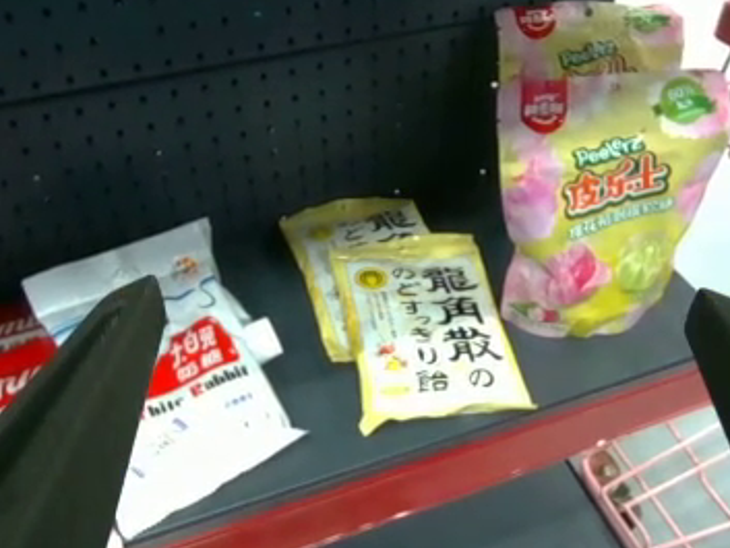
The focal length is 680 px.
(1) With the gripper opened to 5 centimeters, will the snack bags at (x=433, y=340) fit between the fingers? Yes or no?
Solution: No.
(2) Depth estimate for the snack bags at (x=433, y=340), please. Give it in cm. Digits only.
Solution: 52.8
